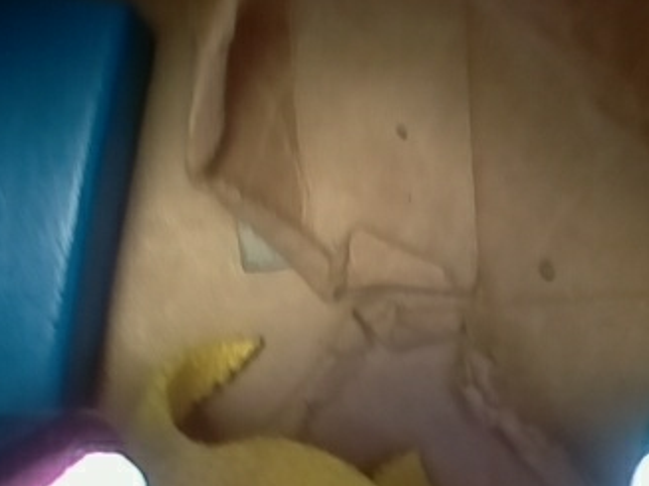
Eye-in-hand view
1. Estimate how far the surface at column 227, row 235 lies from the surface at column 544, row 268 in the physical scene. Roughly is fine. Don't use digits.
Two inches
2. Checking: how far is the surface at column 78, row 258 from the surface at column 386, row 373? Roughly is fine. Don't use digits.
Two inches
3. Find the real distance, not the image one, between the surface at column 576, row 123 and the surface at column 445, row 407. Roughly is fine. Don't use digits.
Two inches
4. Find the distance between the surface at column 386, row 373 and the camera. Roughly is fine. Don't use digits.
Four inches
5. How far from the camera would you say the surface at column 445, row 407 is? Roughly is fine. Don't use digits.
Four inches
